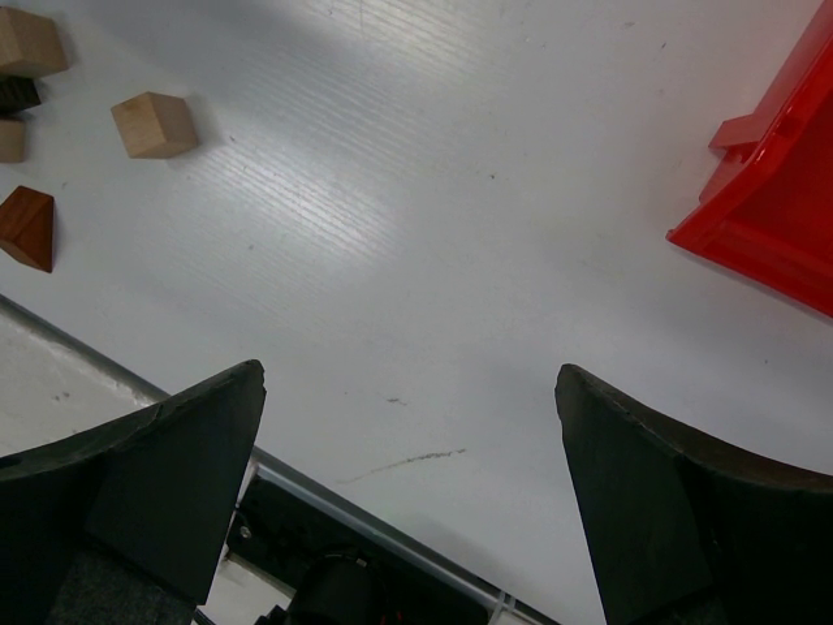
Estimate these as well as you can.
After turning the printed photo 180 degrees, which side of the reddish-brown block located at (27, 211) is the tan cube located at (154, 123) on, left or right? left
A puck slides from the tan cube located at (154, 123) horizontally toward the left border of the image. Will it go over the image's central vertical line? no
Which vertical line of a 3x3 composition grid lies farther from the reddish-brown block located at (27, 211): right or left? right
